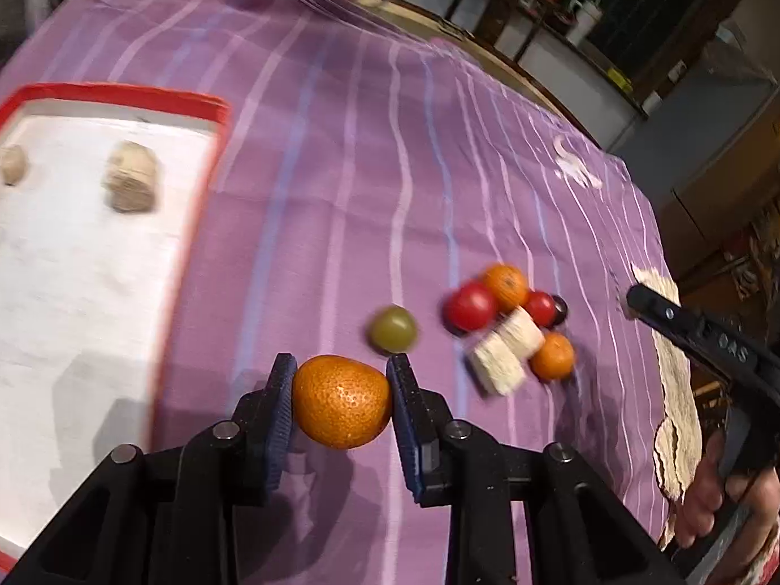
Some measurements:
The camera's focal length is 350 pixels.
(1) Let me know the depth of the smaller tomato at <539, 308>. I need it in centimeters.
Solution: 21.8 cm.
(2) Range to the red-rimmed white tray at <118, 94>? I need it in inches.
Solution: 7.6 in.
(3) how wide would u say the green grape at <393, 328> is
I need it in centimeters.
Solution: 2.7 cm.
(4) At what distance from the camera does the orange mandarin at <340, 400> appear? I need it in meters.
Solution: 0.099 m.
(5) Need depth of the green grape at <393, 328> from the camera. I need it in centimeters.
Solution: 18.1 cm.
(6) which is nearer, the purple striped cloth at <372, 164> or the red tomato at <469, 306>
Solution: The red tomato.
